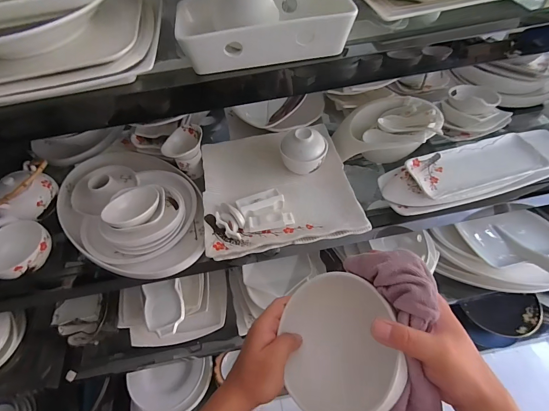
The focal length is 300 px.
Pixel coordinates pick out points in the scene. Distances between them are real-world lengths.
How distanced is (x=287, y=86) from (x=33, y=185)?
0.704 metres

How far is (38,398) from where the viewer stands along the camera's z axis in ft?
3.780

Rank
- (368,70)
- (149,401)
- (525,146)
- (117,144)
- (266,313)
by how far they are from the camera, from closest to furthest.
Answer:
(266,313)
(525,146)
(117,144)
(149,401)
(368,70)

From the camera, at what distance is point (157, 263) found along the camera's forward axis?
653mm

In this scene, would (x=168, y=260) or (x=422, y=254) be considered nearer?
(x=168, y=260)

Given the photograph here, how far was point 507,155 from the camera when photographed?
0.721m

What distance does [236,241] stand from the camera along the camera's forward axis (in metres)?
0.619

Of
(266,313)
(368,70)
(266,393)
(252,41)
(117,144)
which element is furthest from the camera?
(368,70)

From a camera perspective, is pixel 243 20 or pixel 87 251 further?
pixel 87 251

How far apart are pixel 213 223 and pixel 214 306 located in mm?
374

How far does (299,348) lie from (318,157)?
0.419 metres

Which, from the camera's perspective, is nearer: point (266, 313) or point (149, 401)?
point (266, 313)

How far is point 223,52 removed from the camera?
1.379 feet

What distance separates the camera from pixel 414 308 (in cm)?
28.3

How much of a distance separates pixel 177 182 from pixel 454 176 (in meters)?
0.636

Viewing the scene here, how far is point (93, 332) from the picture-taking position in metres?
0.871

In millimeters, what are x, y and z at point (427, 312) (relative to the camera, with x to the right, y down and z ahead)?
(139, 98, 280)

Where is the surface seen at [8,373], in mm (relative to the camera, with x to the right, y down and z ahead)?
(-1094, 692, 1233)

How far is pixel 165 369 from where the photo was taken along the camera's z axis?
3.846 ft

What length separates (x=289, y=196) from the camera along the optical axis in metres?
0.697

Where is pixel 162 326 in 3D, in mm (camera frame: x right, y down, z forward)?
(-289, 313, 778)

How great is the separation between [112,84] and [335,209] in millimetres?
460

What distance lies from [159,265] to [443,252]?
2.581 feet
